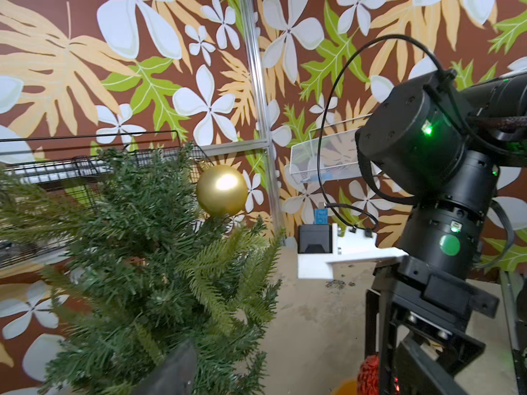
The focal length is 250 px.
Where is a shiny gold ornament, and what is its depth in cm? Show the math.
Position in the image: (222, 190)
Edges: (196, 190), (247, 190)
Span in pixels = 247 - 196 = 51 px
Physical span ≈ 5.3 cm
Distance from the camera = focal length · physical span / span in pixels = 250 · 5.3 / 51 = 26.0 cm
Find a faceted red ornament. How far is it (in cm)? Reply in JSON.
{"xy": [368, 378], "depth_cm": 19.7}
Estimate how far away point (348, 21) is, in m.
0.669
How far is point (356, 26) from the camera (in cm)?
66.1
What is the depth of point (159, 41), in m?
0.609
